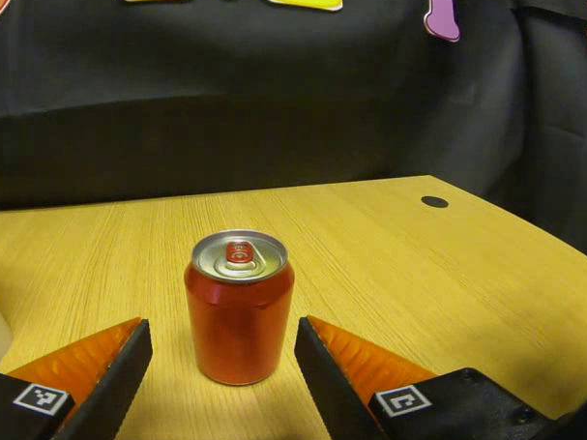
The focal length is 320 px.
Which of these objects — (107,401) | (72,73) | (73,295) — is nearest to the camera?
(107,401)

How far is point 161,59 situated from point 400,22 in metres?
0.436

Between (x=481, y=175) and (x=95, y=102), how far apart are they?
35.23 inches

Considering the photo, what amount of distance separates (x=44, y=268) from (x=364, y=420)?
0.354 m

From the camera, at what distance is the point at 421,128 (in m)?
0.593

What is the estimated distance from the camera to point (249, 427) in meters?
0.149

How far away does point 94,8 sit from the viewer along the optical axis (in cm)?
25.7

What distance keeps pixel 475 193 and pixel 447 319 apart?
66.4 centimetres

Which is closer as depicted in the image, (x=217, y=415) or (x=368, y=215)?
(x=217, y=415)

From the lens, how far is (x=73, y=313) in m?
0.213

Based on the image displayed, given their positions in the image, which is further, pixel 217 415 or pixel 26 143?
pixel 26 143

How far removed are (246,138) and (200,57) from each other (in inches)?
6.22

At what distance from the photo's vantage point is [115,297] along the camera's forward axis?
246mm

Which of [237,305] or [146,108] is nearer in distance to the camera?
[237,305]

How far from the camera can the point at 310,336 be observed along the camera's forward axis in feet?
0.434

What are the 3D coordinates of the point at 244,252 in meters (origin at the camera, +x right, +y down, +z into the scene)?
(-0.025, 0.019, 0.156)

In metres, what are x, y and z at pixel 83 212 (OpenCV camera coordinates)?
(-0.323, -0.010, 0.401)

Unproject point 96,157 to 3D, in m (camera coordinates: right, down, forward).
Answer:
(-0.287, -0.105, 0.379)

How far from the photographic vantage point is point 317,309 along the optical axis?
25.7 cm

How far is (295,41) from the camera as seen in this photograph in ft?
1.285

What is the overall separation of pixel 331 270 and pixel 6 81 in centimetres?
51.4

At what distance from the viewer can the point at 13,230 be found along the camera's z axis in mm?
316

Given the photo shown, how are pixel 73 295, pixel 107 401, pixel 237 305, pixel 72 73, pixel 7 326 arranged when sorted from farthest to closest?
pixel 72 73 → pixel 73 295 → pixel 7 326 → pixel 237 305 → pixel 107 401
